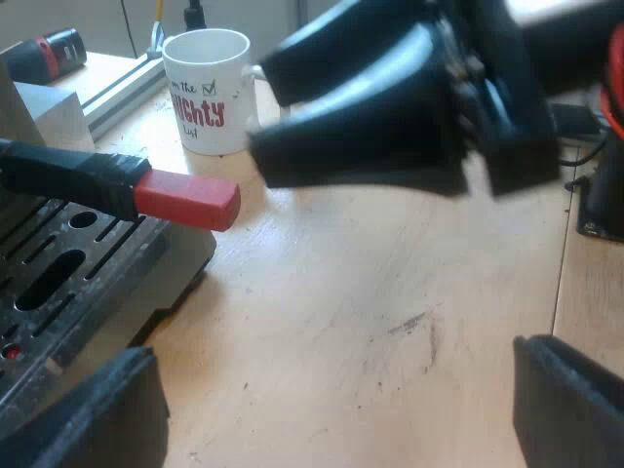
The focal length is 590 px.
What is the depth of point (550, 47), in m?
0.185
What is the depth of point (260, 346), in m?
0.397
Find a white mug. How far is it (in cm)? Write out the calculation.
Pixel: (211, 72)
Edges: (204, 29), (231, 152)
Apparent span = √((231 − 204)² + (152 − 29)²) = 126 px
Physical span ≈ 12.0 cm
Distance = focal length × physical span / apparent span = 590 × 12.0 / 126 = 56.2 cm
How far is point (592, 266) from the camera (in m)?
0.447
